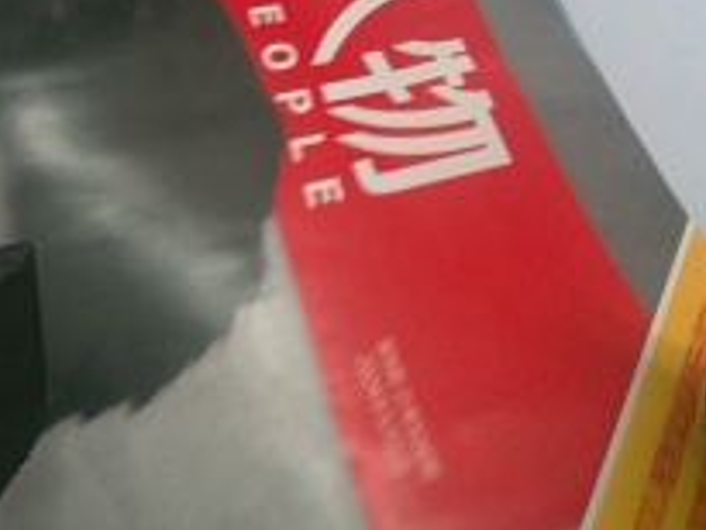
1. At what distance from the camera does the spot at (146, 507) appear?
It's roughly 4.1 inches from the lens.
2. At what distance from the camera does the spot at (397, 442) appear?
It's roughly 4.3 inches from the lens.
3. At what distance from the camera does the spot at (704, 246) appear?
It's roughly 5.0 inches from the lens.
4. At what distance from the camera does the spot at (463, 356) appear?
It's roughly 4.6 inches from the lens.
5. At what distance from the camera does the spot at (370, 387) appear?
It's roughly 4.5 inches from the lens.
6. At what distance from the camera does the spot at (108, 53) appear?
It's roughly 5.2 inches from the lens.
